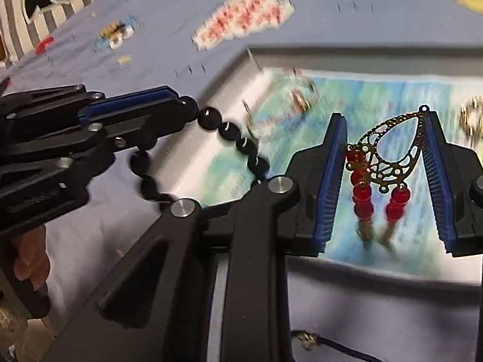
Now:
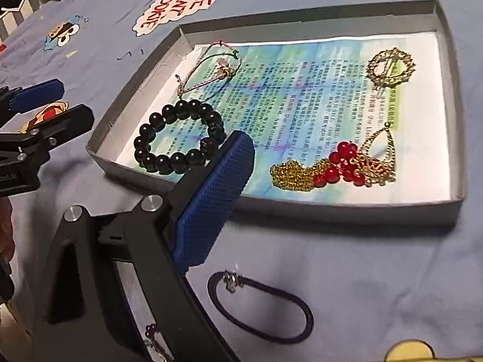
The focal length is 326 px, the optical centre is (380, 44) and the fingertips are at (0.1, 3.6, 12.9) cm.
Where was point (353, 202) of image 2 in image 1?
[443, 278]
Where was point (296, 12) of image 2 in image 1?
[382, 47]
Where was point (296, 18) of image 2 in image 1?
[381, 53]
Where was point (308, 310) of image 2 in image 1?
out of view
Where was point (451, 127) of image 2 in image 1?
out of view
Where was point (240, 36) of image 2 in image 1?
[317, 66]
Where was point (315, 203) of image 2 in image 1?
[400, 277]
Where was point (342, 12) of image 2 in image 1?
[433, 51]
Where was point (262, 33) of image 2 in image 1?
[342, 65]
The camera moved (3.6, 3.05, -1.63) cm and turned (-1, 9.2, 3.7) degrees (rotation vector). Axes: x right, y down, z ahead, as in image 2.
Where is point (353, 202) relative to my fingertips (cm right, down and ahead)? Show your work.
In image 1: (443, 278)
Lens distortion: too large to triangulate
Depth ≈ 17.7 cm
Right of the camera ≈ -1.6 cm
Down from the camera ≈ 9.4 cm
From the fingertips = (right, down, depth) - fingertips = (-1.6, 9.4, 17.7) - (0.1, 3.6, 12.9) = (-1.7, 5.8, 4.8) cm
Between the fingers? no
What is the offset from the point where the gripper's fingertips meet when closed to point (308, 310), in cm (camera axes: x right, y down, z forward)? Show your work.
In image 1: out of view, so can't triangulate
Depth ≈ 12.4 cm
Right of the camera ≈ -3.7 cm
Down from the camera ≈ 13.8 cm
From the fingertips = (right, down, depth) - fingertips = (-3.7, 13.8, 12.4) - (0.1, 3.6, 12.9) = (-3.8, 10.2, -0.5) cm
Between the fingers? no
